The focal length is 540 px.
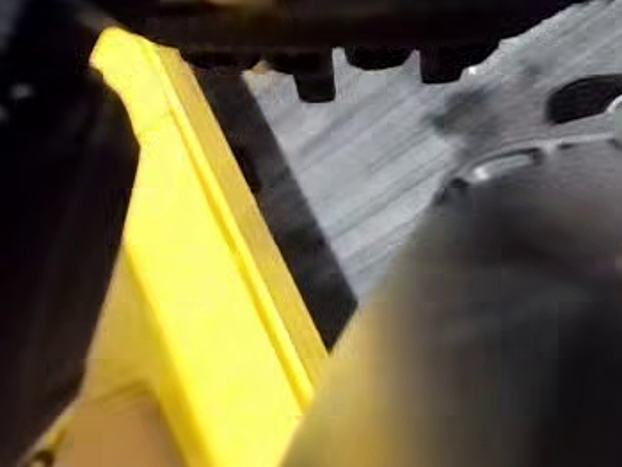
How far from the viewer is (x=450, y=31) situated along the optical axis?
7.2cm

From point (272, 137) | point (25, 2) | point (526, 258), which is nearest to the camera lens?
point (25, 2)

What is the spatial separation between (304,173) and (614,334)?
654 millimetres

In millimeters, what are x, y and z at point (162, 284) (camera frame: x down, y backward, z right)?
(53, -559, -155)

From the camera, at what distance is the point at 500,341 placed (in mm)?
78

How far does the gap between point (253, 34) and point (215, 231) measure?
476 millimetres

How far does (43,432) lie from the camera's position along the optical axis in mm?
72

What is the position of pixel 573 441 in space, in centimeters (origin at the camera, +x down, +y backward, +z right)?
(2.2, -6.1, 2.7)

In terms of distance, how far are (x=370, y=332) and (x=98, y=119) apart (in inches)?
2.03

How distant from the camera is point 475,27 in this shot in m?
0.072

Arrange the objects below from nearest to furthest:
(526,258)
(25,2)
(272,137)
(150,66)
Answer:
(25,2) → (526,258) → (150,66) → (272,137)

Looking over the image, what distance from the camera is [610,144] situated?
0.142 metres

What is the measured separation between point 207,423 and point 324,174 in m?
0.328

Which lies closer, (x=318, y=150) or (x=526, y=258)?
(x=526, y=258)

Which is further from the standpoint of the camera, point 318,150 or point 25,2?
point 318,150

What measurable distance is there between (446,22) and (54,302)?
0.061m

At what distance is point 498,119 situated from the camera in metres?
0.593

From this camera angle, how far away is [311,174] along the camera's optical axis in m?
0.716

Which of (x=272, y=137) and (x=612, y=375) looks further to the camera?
(x=272, y=137)

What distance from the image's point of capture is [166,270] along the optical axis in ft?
1.813

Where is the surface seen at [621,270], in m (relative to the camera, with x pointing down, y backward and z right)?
(0.005, -0.081, 0.045)

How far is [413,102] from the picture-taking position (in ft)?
2.072

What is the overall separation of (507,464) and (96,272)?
0.054 meters
